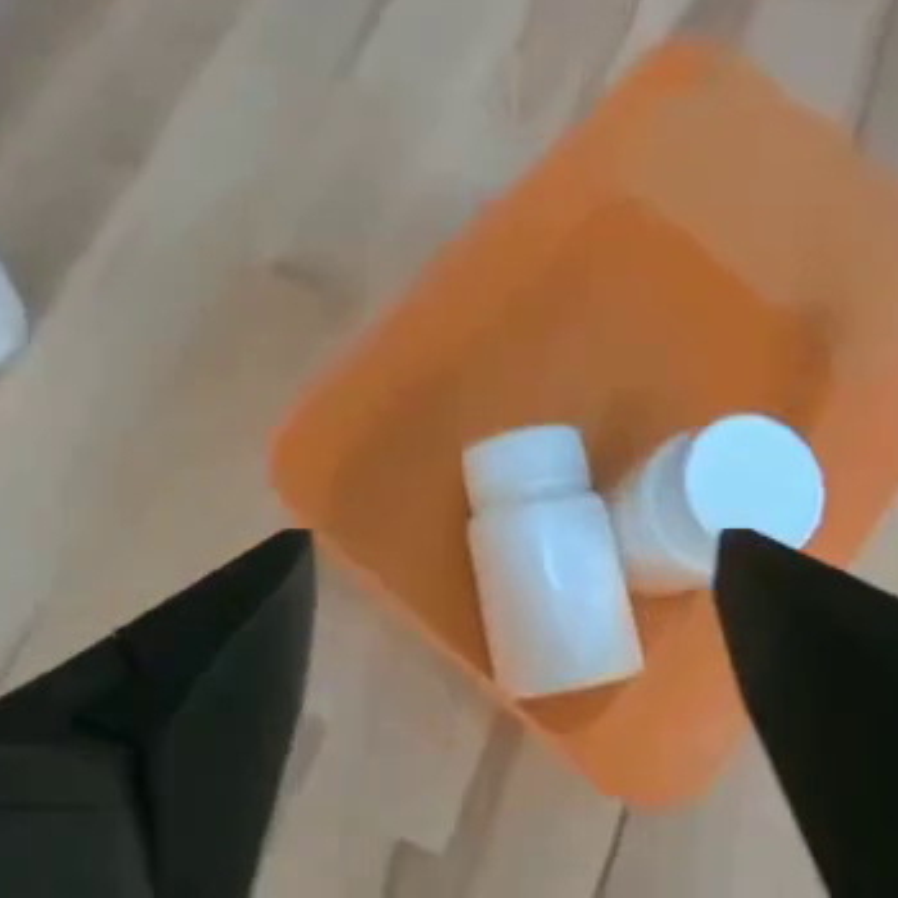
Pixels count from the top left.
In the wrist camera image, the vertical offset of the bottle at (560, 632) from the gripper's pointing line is seven centimetres down.
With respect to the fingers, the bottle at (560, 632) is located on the right.
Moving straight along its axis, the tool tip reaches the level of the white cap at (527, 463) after twelve centimetres.
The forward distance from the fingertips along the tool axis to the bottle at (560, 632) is nine centimetres.
